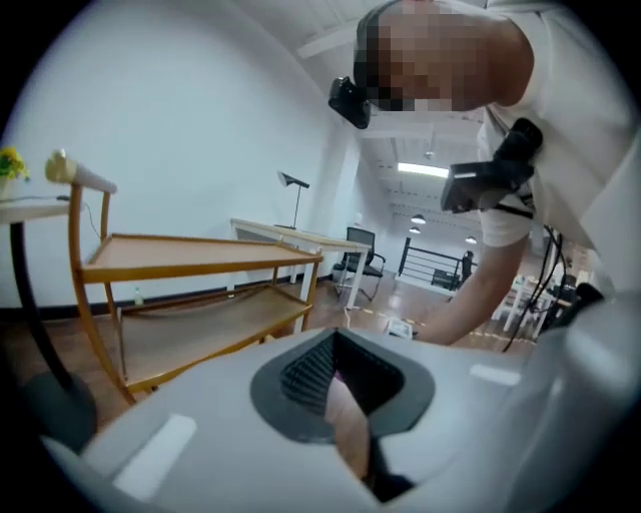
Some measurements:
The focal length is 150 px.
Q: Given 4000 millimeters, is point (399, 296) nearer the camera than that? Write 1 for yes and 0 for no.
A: 1
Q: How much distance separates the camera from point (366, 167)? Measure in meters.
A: 3.003 meters.
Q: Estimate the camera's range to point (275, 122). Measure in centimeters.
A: 113.4 centimeters.
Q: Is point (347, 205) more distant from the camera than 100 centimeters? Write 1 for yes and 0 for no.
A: 1
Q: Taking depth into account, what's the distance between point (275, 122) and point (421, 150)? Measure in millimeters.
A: 2698 millimeters.
